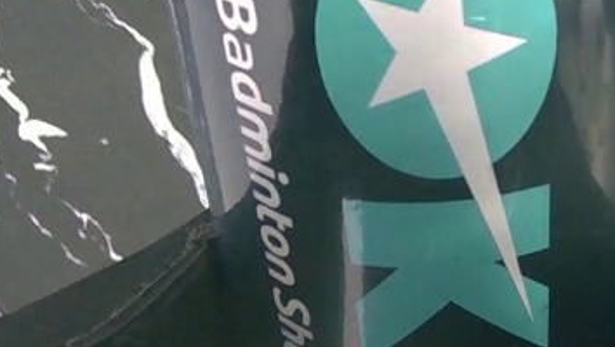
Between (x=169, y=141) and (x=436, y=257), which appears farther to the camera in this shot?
(x=169, y=141)

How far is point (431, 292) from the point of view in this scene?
3.46 inches

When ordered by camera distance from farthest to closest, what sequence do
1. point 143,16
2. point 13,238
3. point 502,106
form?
point 13,238
point 143,16
point 502,106

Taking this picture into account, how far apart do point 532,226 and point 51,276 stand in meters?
0.19

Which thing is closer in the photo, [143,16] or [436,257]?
[436,257]

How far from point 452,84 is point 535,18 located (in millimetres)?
11

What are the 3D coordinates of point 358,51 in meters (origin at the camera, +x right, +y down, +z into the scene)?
(0.005, -0.012, 0.076)

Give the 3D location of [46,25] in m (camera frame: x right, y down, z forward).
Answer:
(-0.068, -0.040, 0.213)

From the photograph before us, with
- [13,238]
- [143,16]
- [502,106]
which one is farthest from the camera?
[13,238]

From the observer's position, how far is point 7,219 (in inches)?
9.51

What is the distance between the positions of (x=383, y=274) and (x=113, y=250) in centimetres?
16.2

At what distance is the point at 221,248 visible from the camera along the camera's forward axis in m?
0.11

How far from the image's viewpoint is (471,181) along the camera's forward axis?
3.18 inches

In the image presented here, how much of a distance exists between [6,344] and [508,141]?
5.6 centimetres

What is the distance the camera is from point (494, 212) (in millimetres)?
83

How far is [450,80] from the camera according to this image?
7.6cm

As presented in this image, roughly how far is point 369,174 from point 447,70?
15mm

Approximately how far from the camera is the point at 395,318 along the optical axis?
0.09 metres

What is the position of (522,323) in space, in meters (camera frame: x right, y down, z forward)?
(0.026, 0.018, 0.090)

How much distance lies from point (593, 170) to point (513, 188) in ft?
0.03

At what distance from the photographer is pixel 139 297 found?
0.327 feet

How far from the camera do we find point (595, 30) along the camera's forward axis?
75mm
